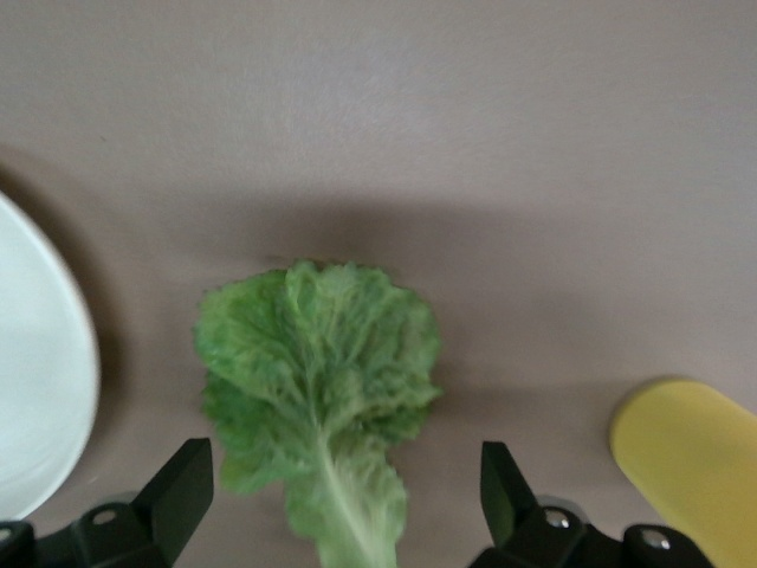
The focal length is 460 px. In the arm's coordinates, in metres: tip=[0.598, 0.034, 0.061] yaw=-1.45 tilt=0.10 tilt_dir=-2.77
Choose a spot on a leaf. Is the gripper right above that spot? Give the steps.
Leaf: pixel (316, 361)
Going straight down, the gripper lands at: (354, 393)
Error right in the picture: about -0.017 m
Error up in the picture: about 0.014 m
Picture right, in the arm's axes = (cos(yaw), sin(yaw)) = (cos(-1.45), sin(-1.45)) = (0.121, -0.993)
Picture up, in the arm's axes = (-sin(yaw), cos(yaw)) = (0.993, 0.121)
Move = error right * picture right + error up * picture up = -0.017 * (0.121, -0.993) + 0.014 * (0.993, 0.121) = (0.012, 0.019) m
Goal = tip + move = (0.598, 0.034) + (0.012, 0.019) = (0.610, 0.053) m
Distance to move = sqrt(0.012^2 + 0.019^2) = 0.022 m
Lined up (within 0.02 m)? 0.022 >= 0.02, so no
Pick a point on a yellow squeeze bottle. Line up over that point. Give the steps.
Yellow squeeze bottle: pixel (686, 465)
Going straight down, the gripper lands at: (354, 393)
Error right in the picture: about 0.140 m
Error up in the picture: about -0.024 m
Picture right, in the arm's axes = (cos(yaw), sin(yaw)) = (cos(-1.45), sin(-1.45)) = (0.121, -0.993)
Picture up, in the arm's axes = (-sin(yaw), cos(yaw)) = (0.993, 0.121)
Move = error right * picture right + error up * picture up = 0.140 * (0.121, -0.993) + (-0.024) * (0.993, 0.121) = (-0.007, -0.142) m
Goal = tip + move = (0.598, 0.034) + (-0.007, -0.142) = (0.591, -0.108) m
Distance to move = sqrt((-0.007)^2 + (-0.142)^2) = 0.142 m
Lined up before the move (within 0.02 m)? 0.142 >= 0.02, so no
